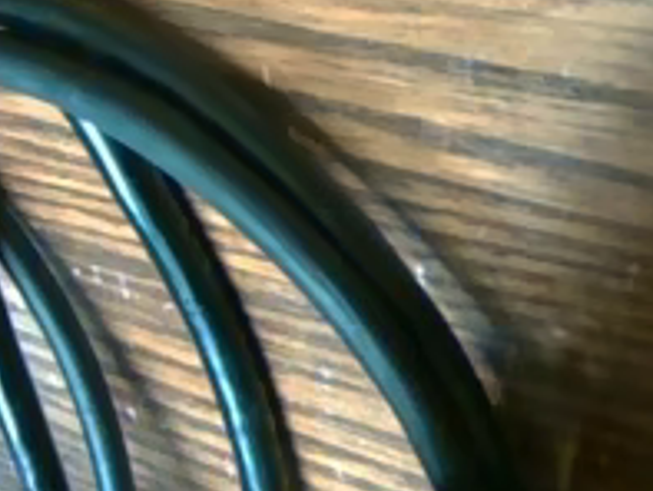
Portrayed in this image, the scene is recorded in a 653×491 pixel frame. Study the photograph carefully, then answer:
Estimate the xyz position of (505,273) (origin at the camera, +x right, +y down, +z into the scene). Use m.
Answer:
(0.015, 0.002, 0.086)

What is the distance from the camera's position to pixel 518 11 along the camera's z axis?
7.3 cm

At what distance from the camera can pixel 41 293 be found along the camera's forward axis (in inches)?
5.05

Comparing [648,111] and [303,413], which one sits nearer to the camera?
[648,111]

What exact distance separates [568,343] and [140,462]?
0.07 metres

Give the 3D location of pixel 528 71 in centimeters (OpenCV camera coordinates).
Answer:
(1.5, -1.2, 7.5)

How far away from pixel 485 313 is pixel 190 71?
0.106 feet

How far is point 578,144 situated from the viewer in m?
0.07

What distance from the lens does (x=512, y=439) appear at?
0.315 feet

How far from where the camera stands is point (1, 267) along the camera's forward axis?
13.6 centimetres

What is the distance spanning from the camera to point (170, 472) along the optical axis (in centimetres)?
13.8

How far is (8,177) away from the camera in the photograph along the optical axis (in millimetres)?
124

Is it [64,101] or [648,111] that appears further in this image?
[64,101]

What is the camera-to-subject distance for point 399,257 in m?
0.09

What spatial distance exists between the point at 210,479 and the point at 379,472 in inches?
1.15

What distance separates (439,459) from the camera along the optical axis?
9.4cm

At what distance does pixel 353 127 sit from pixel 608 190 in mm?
23

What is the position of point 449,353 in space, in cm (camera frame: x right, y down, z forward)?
(1.1, 0.9, 9.3)
